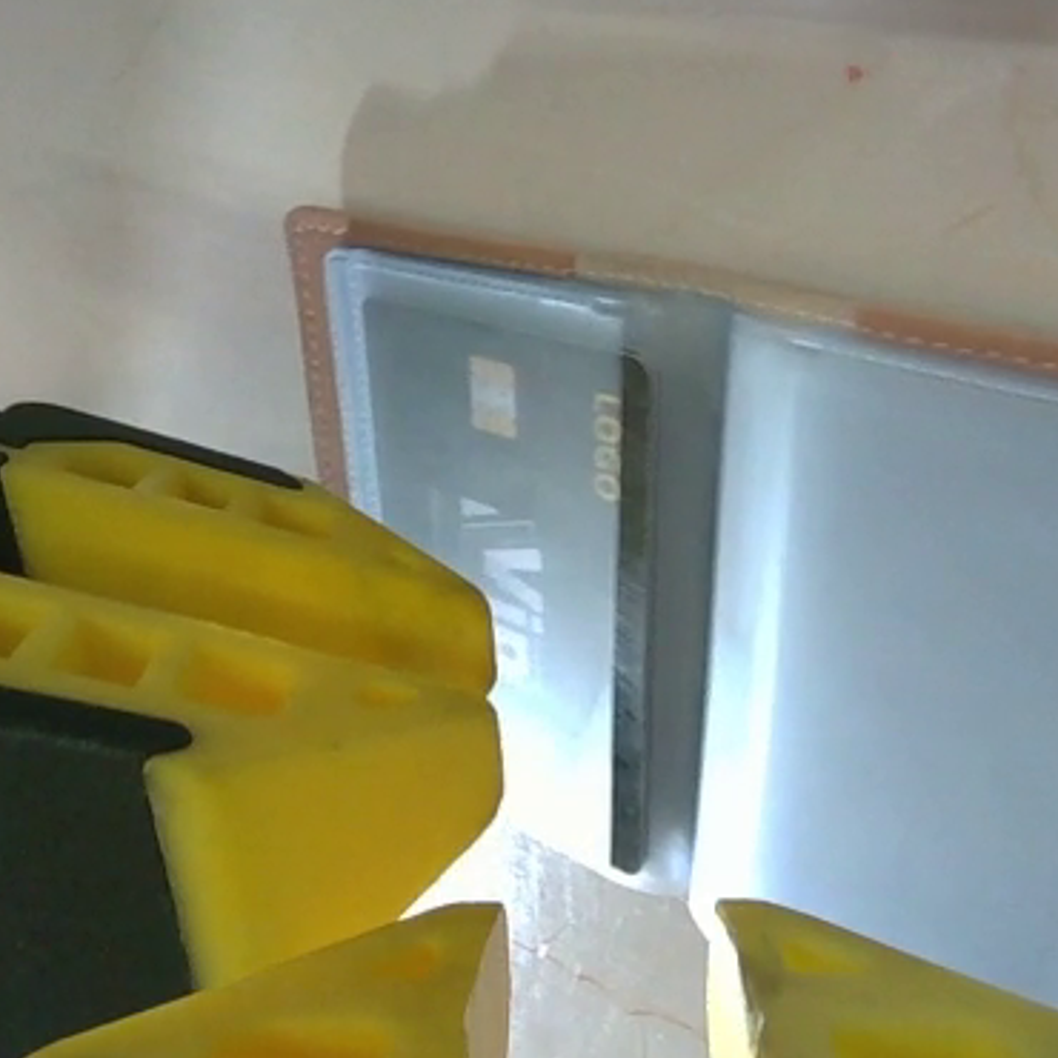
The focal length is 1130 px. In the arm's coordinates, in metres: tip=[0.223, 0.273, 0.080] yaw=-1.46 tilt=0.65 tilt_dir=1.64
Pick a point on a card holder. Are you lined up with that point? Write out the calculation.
Card holder: at (973, 641)
Spot straight below the gripper: (908, 665)
Error right in the image: about 0.007 m
Error up in the image: about 0.005 m
Image right, in the arm's axes = (cos(yaw), sin(yaw)) = (cos(-1.46), sin(-1.46)) = (0.111, -0.994)
Image up, in the arm's axes = (-sin(yaw), cos(yaw)) = (0.994, 0.111)
Move = error right * image right + error up * image up = 0.007 * (0.111, -0.994) + 0.005 * (0.994, 0.111) = (0.006, -0.006) m
Target = tip + move = (0.223, 0.273) + (0.006, -0.006) = (0.229, 0.267) m
Distance to move = sqrt(0.006^2 + (-0.006)^2) = 0.008 m
Lined up (within 0.02 m)? 0.008 < 0.02, so yes
